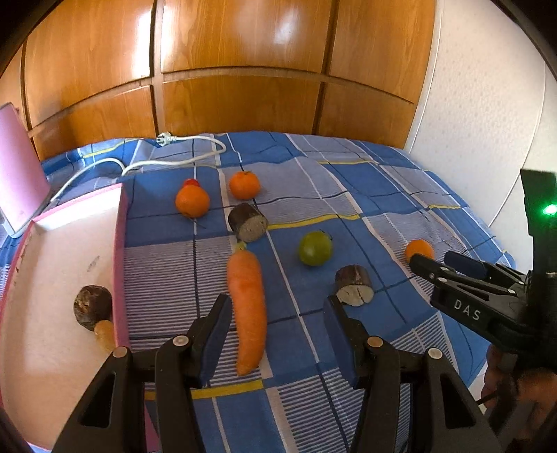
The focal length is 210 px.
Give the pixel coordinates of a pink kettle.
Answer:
[17,174]

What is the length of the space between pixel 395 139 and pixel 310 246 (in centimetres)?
64.1

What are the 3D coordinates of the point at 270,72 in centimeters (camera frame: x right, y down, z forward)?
(-1.3, -36.6, 35.4)

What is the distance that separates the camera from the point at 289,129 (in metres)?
0.47

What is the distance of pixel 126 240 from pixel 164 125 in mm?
316

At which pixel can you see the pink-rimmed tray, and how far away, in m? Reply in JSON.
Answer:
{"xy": [120, 244], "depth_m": 0.173}

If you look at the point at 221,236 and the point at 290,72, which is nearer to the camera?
the point at 221,236

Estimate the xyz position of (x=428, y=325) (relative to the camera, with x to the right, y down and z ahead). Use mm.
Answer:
(142, 78, 153)

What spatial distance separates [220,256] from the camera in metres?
0.20

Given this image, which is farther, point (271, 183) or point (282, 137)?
point (282, 137)

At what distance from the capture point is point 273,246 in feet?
0.71

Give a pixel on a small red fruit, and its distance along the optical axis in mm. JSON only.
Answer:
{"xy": [190, 182], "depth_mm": 242}

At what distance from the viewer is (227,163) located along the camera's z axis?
0.32 meters

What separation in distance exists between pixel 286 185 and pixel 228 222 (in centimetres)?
11.9

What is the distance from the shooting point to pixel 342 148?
0.43 m

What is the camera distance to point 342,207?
0.885 ft

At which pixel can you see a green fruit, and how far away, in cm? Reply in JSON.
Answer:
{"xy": [315, 248], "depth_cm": 18.7}

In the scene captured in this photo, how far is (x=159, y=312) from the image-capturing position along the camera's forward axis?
148 millimetres

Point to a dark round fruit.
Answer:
(92, 307)

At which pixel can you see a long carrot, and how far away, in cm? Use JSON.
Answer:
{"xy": [248, 307], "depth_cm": 14.4}

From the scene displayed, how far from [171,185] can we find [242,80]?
11.35 inches

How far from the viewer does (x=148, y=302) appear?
15.1cm

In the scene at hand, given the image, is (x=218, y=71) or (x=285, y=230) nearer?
(x=285, y=230)
